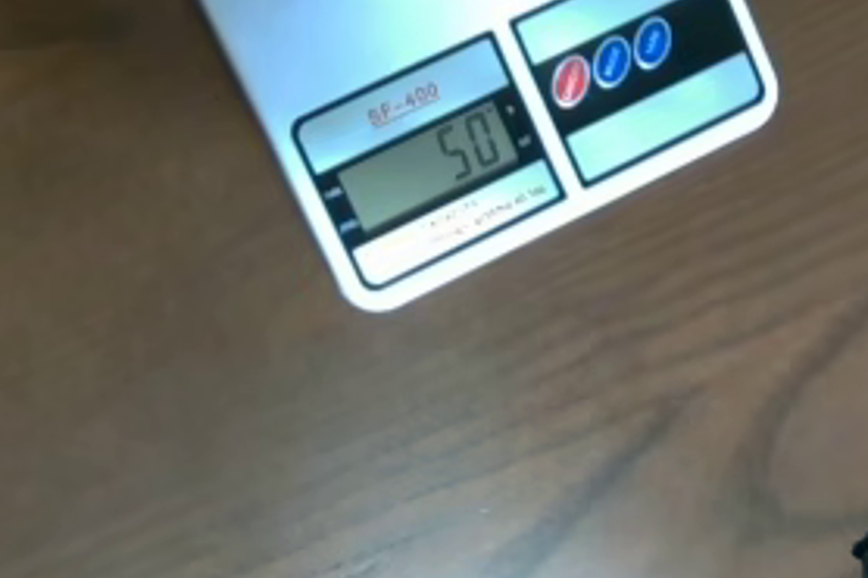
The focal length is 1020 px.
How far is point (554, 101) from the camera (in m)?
0.31
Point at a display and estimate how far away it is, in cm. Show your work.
Position in the image: (448, 154)
Endpoints: (352, 202), (506, 132)
Size in the image = √((506 − 352)² + (202 − 132)²) = 169 px
True size ≈ 5.1 cm
Depth = focal length × true size ÷ size in the image = 1020 × 5.1 ÷ 169 = 30.8 cm
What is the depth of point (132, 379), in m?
0.31
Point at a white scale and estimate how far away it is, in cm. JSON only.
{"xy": [498, 54], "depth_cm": 30.4}
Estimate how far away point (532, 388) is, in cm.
32.0
